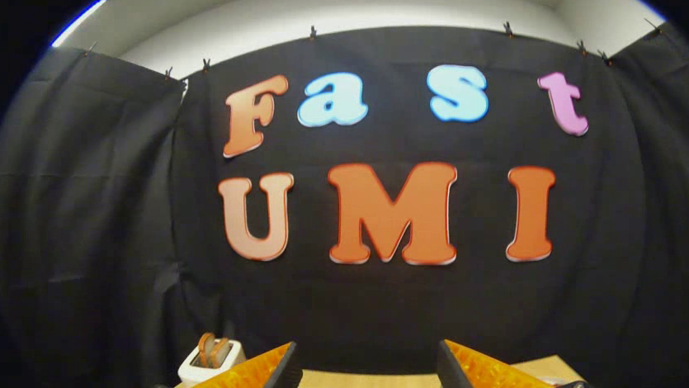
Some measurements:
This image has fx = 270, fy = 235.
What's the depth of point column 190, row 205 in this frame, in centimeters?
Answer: Roughly 93 cm
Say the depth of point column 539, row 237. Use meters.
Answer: Roughly 0.62 m
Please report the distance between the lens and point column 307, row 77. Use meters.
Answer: Roughly 0.82 m
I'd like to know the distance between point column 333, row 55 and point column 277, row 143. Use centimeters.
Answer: Roughly 39 cm
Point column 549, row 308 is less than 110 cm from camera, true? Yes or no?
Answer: Yes
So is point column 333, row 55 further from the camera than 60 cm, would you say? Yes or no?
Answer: Yes
